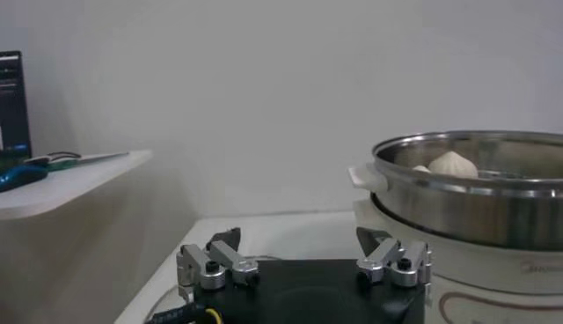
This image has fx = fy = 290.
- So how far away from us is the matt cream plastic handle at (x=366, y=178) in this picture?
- 15.6 inches
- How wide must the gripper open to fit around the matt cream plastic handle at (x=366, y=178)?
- 1.6 inches
